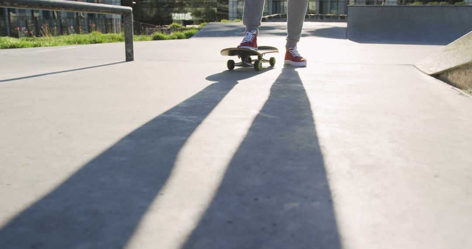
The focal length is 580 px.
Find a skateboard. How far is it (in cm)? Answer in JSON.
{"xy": [248, 55], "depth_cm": 361.1}
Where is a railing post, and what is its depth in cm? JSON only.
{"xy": [128, 37], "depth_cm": 390.2}
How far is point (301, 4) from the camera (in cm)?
363.2
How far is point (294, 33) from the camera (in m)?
3.717
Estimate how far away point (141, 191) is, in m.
1.929
